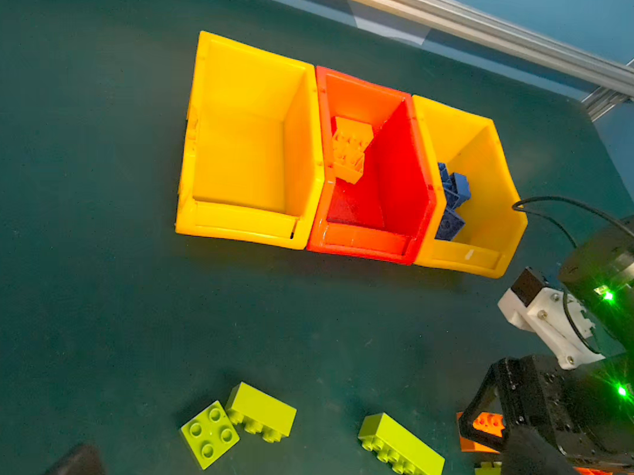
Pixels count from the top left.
Measured from the fingertips, the red container at 375,214 is 15 inches away.
